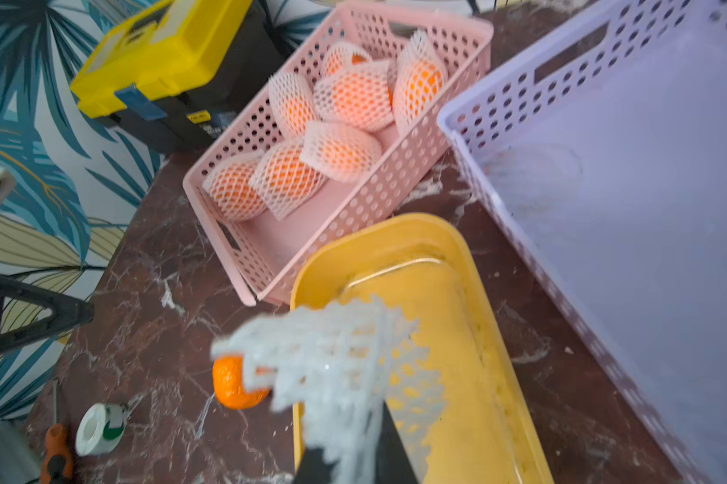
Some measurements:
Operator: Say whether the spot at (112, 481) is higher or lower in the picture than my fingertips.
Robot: lower
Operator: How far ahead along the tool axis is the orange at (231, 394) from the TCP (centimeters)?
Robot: ~13.5 cm
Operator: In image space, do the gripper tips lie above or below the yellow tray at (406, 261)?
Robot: below
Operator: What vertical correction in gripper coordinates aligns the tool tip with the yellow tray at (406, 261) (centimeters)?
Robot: 7.3 cm down
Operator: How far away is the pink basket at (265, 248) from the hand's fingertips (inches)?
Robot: ~13.7 in
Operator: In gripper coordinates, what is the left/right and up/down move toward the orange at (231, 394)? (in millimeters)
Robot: 117 mm left / 168 mm down
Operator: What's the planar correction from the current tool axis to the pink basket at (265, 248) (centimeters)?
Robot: 12.3 cm left / 11.1 cm down
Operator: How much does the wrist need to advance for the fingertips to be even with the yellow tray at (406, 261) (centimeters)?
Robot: ~21.0 cm
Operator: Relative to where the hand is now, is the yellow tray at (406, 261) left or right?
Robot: right
